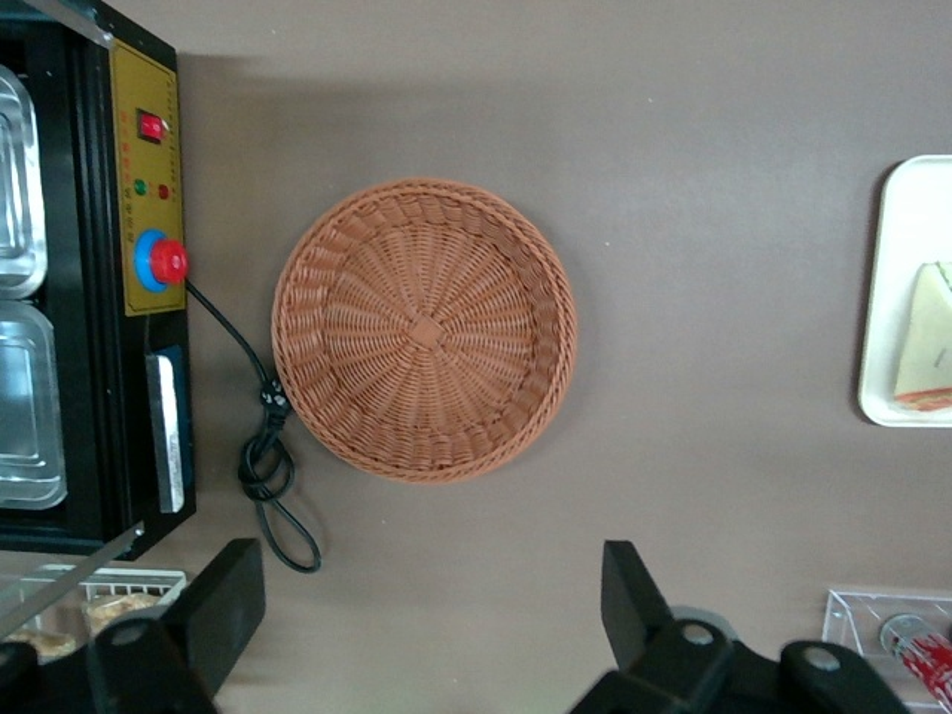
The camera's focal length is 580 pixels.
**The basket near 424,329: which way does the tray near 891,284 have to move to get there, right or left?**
left

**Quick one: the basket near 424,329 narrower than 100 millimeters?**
No.

